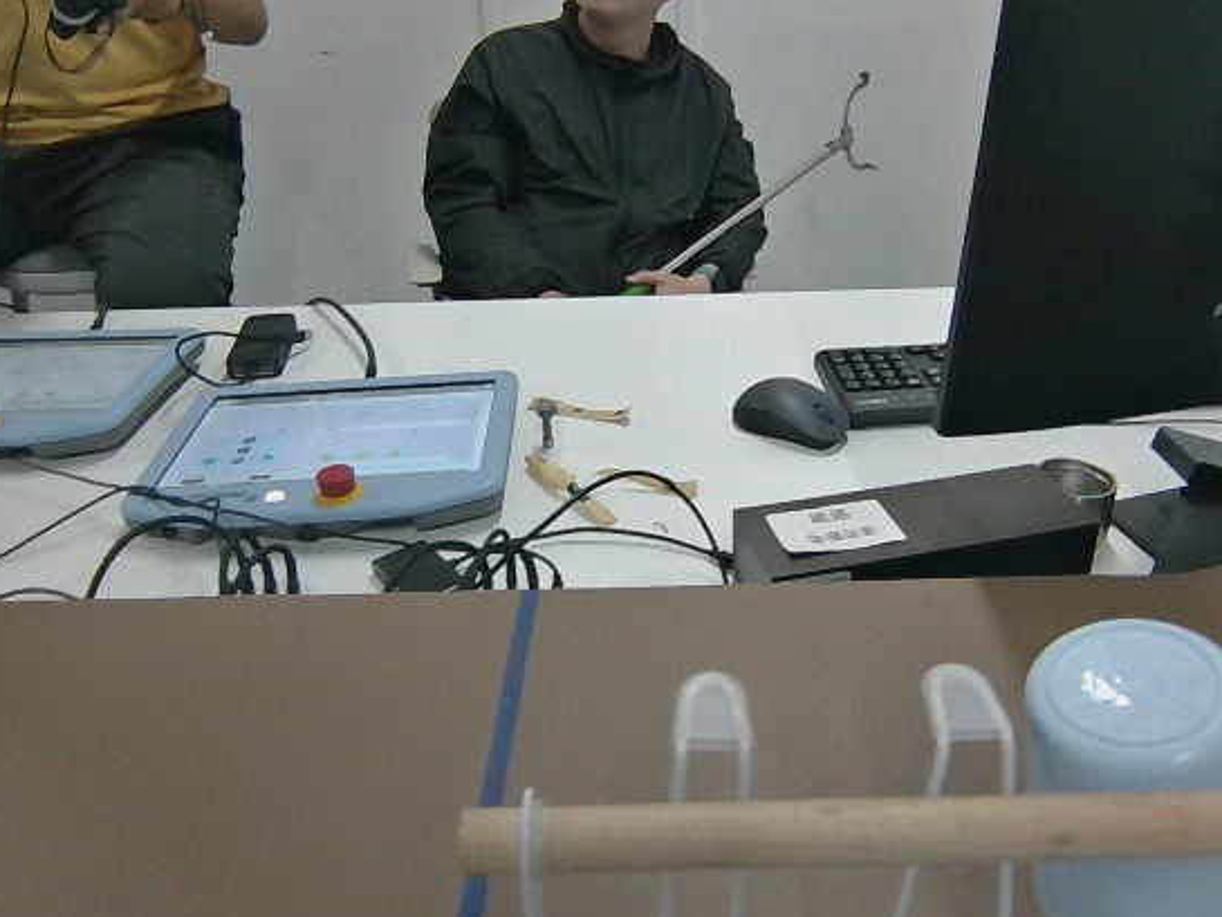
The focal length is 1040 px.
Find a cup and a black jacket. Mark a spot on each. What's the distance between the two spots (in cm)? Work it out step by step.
Cup: at (1140, 707), depth ≈ 27.1 cm
Black jacket: at (584, 162), depth ≈ 166.0 cm
Offset across the image ≈ 50.6 cm
Depth offset = 166.0 - 27.1 = 138.9 cm
Straight-line distance = sqrt(offset across the image^2 + depth offset^2) = sqrt(50.6^2 + 138.9^2) = 147.8 cm
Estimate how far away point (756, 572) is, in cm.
66.1
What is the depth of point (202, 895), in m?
0.406
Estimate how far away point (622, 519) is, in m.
0.813
